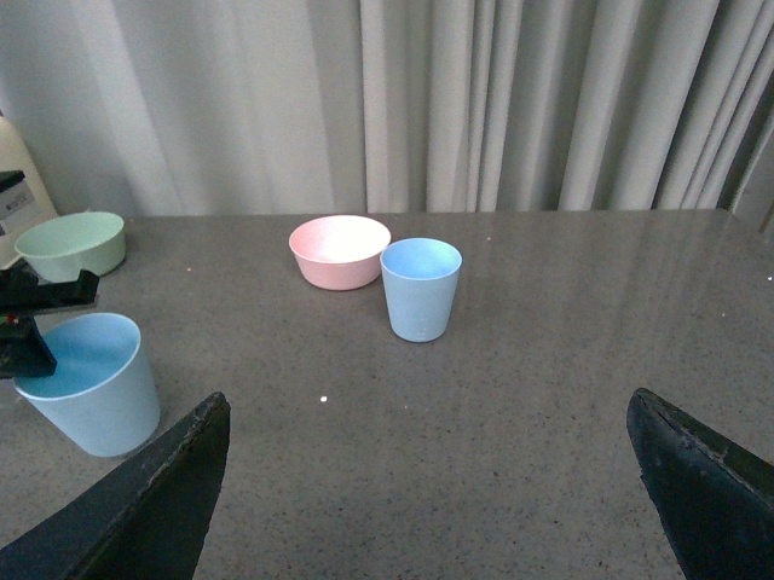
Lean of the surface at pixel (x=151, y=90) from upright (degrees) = 2
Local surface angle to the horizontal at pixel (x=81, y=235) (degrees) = 36
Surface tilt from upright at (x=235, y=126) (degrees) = 4
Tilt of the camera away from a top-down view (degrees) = 57
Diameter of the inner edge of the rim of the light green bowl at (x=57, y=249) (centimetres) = 12.3
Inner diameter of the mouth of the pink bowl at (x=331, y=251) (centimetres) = 12.1
